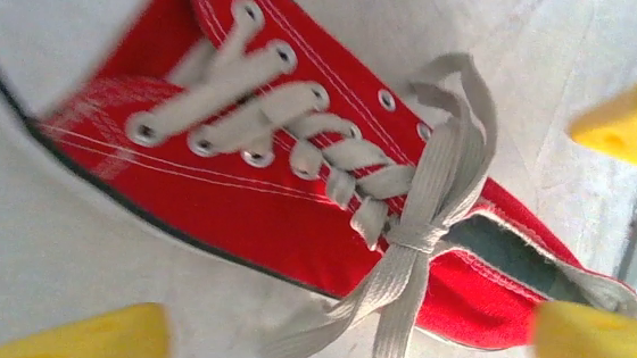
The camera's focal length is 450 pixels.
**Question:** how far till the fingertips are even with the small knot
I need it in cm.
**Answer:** 3.1 cm

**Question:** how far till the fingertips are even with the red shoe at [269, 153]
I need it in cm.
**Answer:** 5.6 cm

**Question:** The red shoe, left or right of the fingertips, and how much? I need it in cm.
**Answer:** left 2.5 cm

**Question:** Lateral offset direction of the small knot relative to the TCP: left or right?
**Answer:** right

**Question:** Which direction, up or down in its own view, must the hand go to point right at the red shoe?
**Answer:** up

